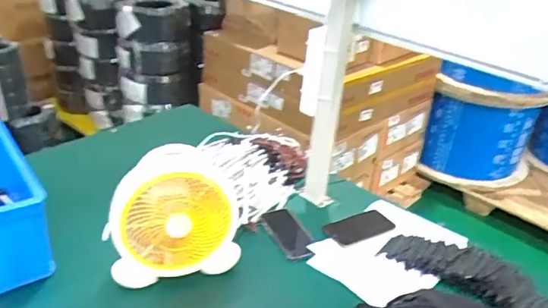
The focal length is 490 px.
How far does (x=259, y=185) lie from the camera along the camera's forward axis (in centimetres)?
111.4

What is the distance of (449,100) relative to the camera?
91.86 inches

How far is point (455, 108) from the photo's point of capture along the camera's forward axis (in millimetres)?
2339

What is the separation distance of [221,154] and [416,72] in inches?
49.54

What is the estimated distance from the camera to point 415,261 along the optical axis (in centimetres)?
95.0

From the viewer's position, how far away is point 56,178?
1084 millimetres

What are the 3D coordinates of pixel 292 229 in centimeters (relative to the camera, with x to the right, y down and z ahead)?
(4.0, 16.1, 103.6)

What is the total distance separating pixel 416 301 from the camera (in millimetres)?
785

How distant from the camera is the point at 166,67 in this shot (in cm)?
210.0

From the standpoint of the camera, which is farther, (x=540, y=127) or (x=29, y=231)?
(x=540, y=127)

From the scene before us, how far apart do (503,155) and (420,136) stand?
0.439 meters

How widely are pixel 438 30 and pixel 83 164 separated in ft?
2.830

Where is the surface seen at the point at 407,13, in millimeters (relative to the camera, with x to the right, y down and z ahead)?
(235, -247, 851)

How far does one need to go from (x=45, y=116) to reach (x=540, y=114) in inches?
90.18

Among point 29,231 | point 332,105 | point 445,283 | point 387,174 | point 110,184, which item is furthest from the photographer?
point 387,174

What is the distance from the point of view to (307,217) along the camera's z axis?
3.562 ft

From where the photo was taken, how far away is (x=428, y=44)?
930mm

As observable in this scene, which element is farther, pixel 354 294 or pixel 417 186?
pixel 417 186

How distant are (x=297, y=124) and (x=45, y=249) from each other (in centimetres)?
118.6

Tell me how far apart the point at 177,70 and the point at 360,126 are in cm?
82.7

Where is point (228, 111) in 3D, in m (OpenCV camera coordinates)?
(-0.196, -0.186, 2.105)

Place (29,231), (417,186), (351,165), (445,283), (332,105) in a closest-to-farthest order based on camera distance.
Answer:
(29,231), (445,283), (332,105), (351,165), (417,186)

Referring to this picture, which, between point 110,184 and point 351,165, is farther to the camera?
point 351,165
